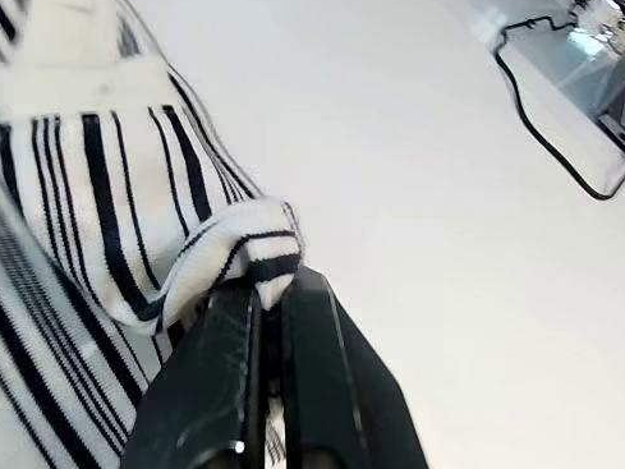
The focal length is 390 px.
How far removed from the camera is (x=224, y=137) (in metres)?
0.206

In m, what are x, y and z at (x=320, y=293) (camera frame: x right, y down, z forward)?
(0.001, 0.011, 0.073)

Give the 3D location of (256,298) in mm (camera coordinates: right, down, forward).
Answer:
(-11, 12, 72)

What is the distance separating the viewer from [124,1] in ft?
0.724

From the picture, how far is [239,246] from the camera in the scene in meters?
0.076

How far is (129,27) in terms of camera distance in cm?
20.7

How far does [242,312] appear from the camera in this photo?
6.8cm

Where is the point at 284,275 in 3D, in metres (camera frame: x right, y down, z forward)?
(-0.006, 0.008, 0.075)

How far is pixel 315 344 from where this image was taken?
6.4 centimetres

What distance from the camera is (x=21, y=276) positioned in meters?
0.117

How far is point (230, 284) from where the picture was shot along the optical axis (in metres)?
0.074

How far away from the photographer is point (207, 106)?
0.213 metres
